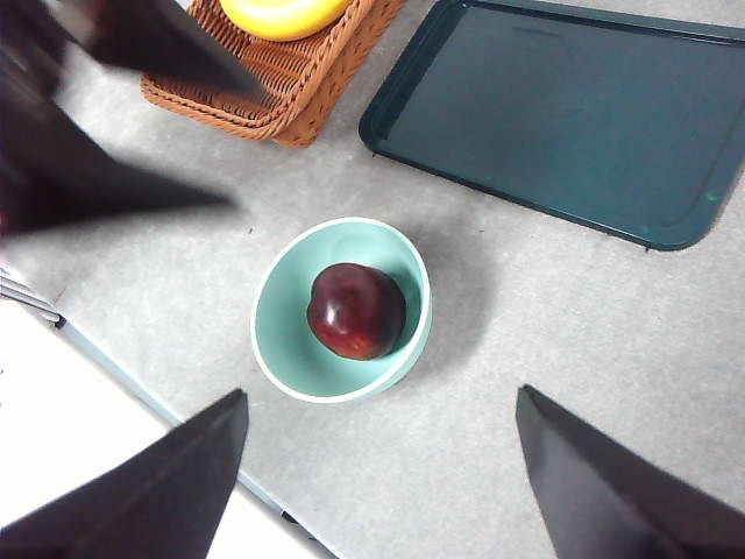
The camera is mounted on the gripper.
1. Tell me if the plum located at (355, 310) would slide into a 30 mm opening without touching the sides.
No.
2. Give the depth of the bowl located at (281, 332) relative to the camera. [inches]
13.9
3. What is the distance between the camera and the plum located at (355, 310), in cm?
31.4
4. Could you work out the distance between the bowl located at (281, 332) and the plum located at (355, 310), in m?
0.067
